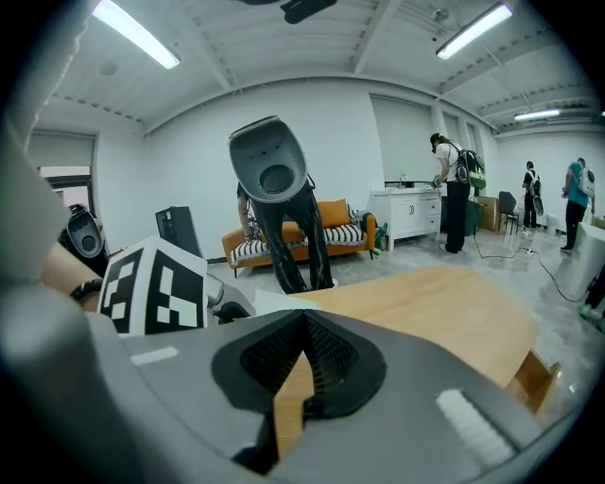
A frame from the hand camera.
Input: Depth of point 412,134 from the viewer (centimetres)? A rough figure will do. Say it as you would aloud.
Output: One hundred seventy-eight centimetres.
Input: Measure point 335,206 to point 287,119, straight line. (Unit: centimetres) A rough figure will do. Say it as you would aloud.
Output: One hundred forty-one centimetres.
Input: What is the depth value of point 287,119 (centimetres)? A rough figure will do. Say it as you would aloud.
Output: One hundred sixty-five centimetres.
Input: Is point 228,270 more than 300 centimetres from where the picture was taken? Return a boolean.
Output: False
Input: Please tell me the depth of point 335,206 as seen from the camera. (Unit: centimetres) A rough figure will do. Say it as you would aloud.
Output: One hundred eighty-one centimetres.
